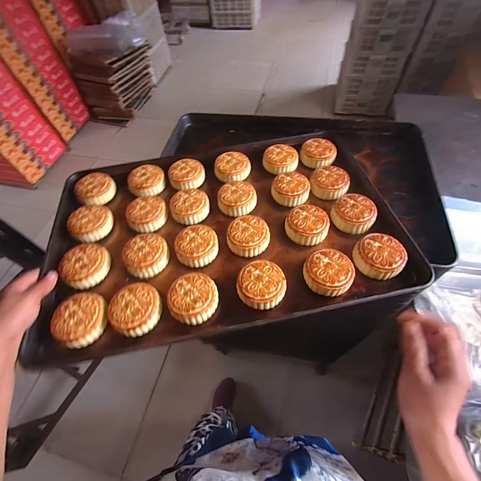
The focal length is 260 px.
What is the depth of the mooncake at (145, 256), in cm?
44.5
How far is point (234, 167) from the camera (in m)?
0.547
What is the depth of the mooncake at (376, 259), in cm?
41.6
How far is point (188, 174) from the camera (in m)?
0.540
